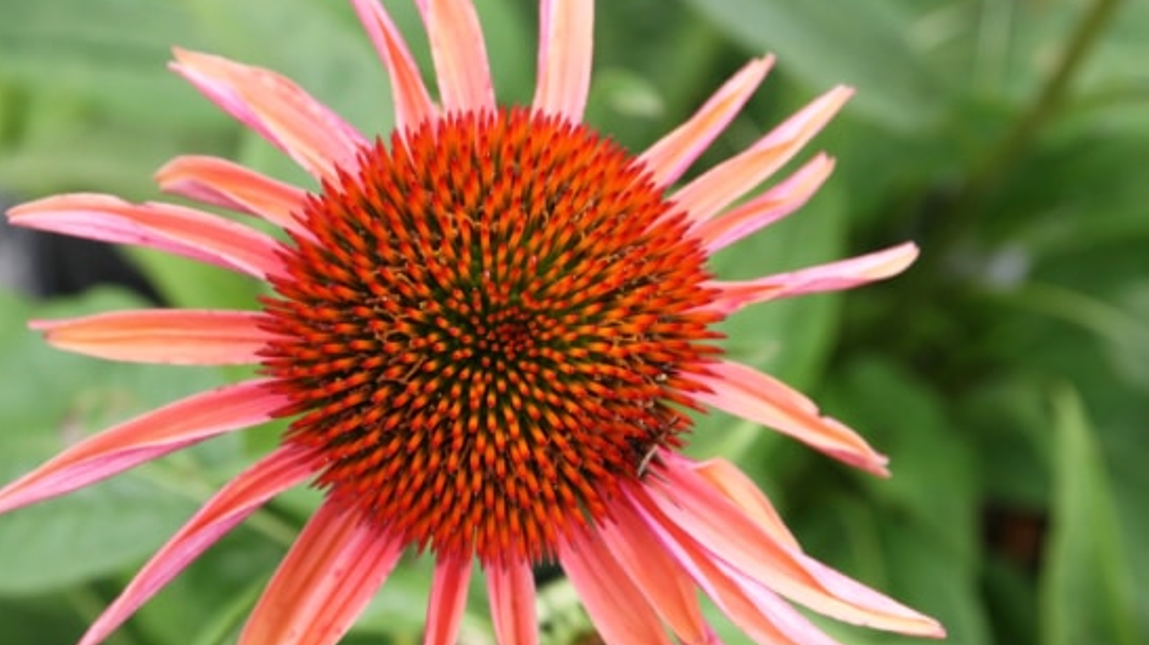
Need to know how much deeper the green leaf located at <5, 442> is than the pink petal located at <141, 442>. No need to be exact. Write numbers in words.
two inches
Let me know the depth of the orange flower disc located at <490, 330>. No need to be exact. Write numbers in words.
seven inches
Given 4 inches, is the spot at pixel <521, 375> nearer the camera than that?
no
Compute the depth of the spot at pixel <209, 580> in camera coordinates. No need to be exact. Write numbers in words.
nine inches
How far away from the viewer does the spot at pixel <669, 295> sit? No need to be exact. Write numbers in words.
seven inches
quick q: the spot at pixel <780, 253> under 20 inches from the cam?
yes
